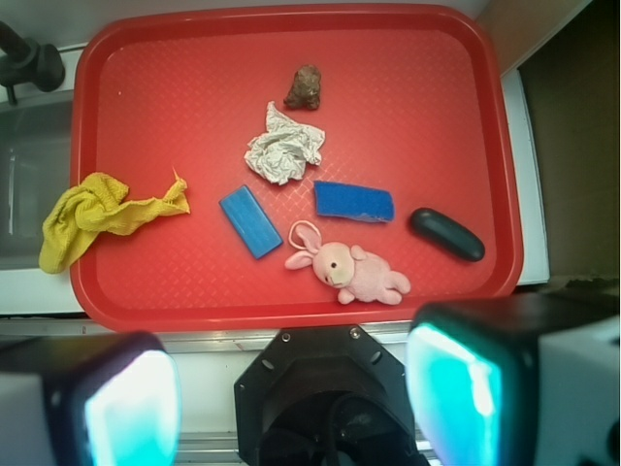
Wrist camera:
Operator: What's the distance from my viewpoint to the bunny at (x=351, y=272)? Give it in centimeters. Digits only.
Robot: 27.1
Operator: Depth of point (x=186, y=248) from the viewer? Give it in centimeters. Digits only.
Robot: 29.3
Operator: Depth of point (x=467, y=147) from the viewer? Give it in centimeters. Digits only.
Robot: 30.5
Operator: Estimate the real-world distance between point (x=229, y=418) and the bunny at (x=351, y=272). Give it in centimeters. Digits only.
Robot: 17.4
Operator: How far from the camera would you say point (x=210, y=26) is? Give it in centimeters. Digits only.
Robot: 30.2
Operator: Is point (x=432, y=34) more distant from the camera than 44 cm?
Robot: No
